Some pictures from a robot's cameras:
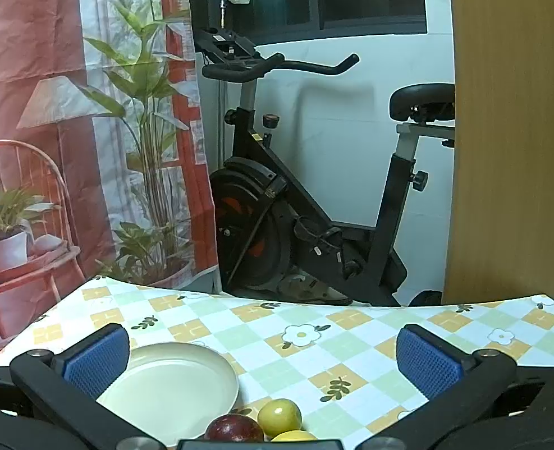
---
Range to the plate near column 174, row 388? 0.48 metres
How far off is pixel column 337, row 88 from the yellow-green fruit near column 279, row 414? 1.23 metres
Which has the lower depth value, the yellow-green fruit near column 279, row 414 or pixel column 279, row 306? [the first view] the yellow-green fruit near column 279, row 414
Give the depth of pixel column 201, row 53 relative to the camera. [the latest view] 1.29 metres
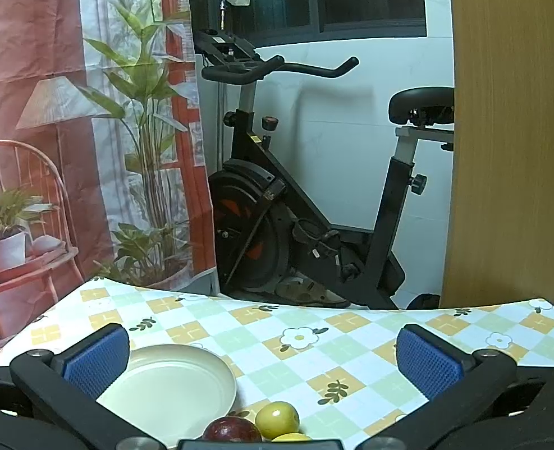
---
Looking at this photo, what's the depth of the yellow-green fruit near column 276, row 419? 0.39 metres
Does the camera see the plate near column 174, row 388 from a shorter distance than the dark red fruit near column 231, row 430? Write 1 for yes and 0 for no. 0
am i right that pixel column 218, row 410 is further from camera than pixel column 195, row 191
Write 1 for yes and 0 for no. 0
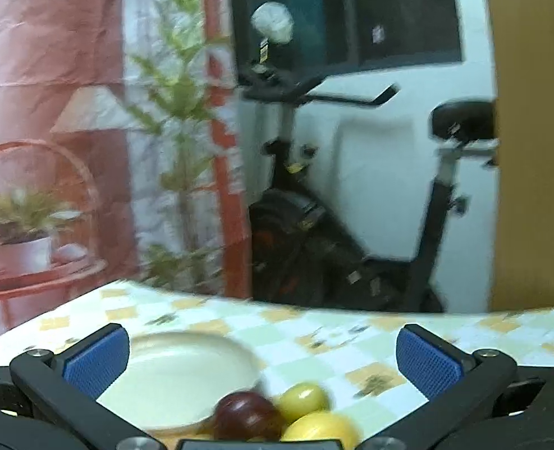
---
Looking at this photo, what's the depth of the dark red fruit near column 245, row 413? 0.29 metres
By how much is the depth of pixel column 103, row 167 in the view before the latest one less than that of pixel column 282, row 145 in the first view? 0.56 metres
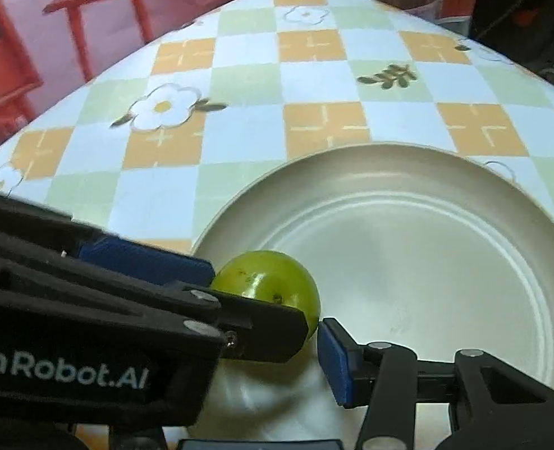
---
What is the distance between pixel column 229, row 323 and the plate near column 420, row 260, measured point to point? 0.12 metres
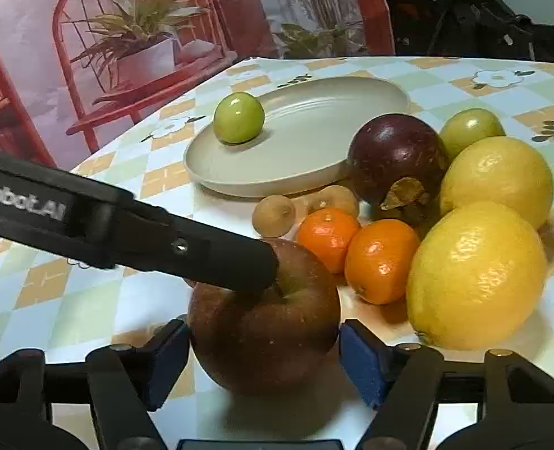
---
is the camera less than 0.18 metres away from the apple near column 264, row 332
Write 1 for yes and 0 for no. 1
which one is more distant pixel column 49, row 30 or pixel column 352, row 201 pixel column 49, row 30
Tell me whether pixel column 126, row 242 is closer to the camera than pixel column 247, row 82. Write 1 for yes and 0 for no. 1
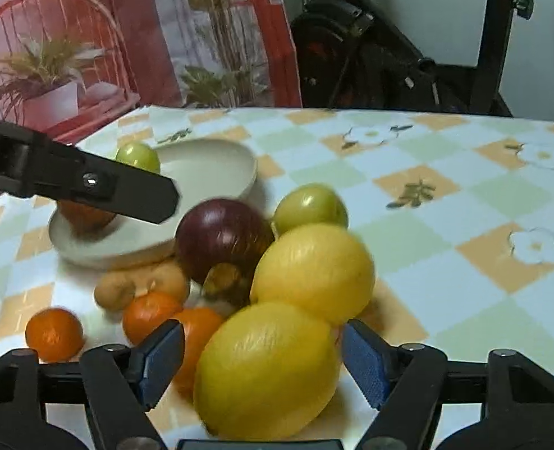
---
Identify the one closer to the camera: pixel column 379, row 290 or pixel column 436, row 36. pixel column 379, row 290
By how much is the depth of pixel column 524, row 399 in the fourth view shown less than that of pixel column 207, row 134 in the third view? 1.16 metres
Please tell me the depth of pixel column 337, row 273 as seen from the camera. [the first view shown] 1.31 metres
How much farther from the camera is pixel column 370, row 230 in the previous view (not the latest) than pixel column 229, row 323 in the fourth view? 0.08 metres
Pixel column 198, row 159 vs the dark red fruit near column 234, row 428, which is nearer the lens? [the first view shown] the dark red fruit near column 234, row 428
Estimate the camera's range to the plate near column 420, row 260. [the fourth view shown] 0.19 metres
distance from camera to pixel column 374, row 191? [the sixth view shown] 0.32 metres
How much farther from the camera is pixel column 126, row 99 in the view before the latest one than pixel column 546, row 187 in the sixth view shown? 0.63 metres
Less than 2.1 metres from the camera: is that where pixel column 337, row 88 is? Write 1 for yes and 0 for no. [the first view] 1
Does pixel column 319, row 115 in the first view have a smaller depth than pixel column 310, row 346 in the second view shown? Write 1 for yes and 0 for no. 0
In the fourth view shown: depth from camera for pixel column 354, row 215 0.21 metres
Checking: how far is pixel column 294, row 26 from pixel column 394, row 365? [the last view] 1.33 metres
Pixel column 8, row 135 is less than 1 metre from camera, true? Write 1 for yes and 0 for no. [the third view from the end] 1
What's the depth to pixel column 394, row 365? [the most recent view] 0.09 metres
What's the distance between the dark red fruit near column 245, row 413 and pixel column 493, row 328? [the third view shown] 0.36 metres
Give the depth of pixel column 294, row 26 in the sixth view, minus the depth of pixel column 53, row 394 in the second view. 1.17 metres
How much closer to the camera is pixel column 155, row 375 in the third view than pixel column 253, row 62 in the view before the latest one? 0.24 metres
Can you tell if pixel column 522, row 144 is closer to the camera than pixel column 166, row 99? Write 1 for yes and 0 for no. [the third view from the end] 1
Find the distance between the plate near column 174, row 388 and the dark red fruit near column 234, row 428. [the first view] 0.15 metres
